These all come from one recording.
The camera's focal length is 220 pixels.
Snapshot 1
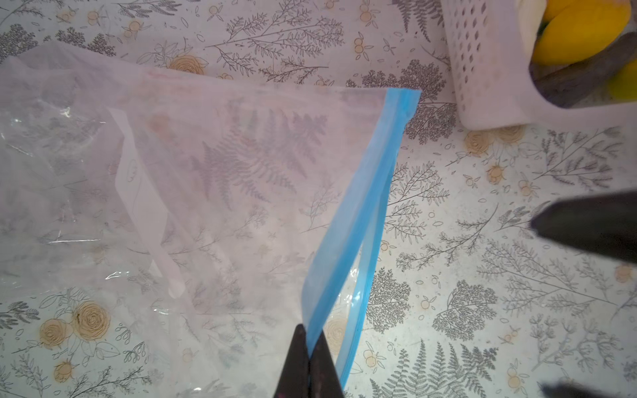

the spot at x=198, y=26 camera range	0.252 metres
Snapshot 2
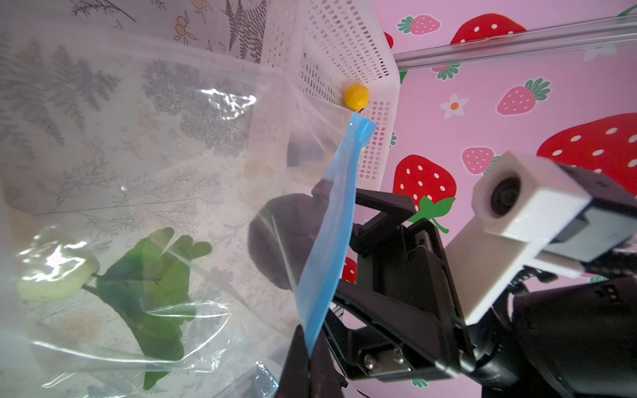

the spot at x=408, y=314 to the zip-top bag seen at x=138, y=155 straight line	0.268 metres
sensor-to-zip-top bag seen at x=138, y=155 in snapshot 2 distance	0.223 metres
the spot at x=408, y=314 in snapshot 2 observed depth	0.113 metres
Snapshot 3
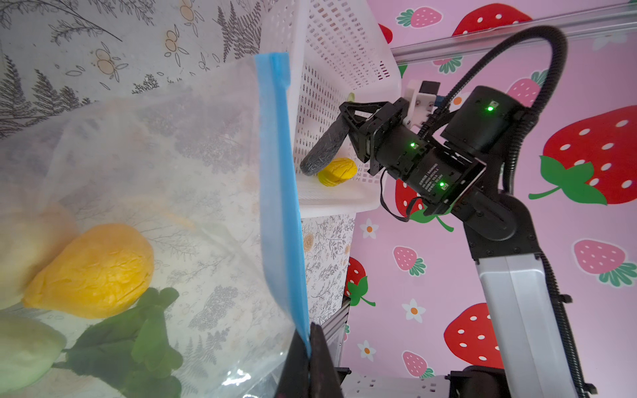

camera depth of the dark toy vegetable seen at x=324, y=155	0.349 metres
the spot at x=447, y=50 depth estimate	0.575 metres
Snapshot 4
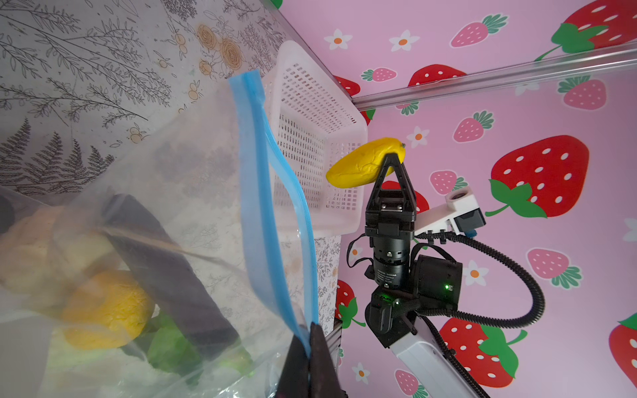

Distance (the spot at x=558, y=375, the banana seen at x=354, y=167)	0.669 metres
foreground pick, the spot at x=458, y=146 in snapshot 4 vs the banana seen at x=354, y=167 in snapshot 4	the banana seen at x=354, y=167 in snapshot 4
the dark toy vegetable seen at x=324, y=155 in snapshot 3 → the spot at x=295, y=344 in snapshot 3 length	0.298 metres
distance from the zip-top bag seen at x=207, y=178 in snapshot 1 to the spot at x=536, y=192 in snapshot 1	0.367 metres
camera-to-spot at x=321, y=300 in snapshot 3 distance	0.593 metres
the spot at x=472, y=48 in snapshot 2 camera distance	0.555 metres
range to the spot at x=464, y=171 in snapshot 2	0.580 metres
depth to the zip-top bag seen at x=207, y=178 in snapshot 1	0.245 metres
